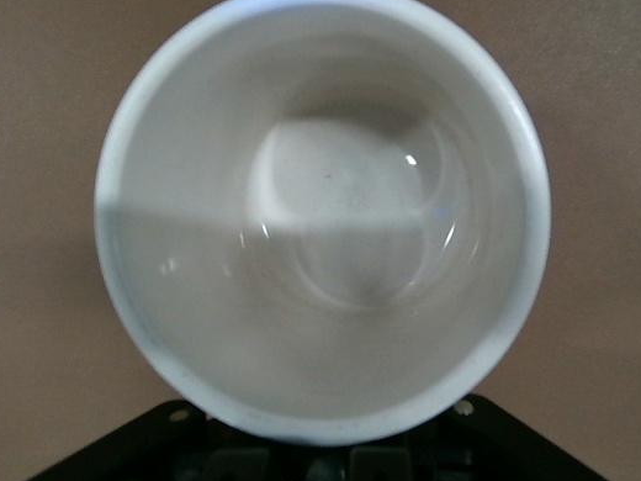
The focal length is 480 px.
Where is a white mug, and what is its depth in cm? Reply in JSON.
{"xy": [323, 195], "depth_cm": 17.9}
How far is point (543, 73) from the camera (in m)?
0.17
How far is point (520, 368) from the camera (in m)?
0.18
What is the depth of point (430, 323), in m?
0.15
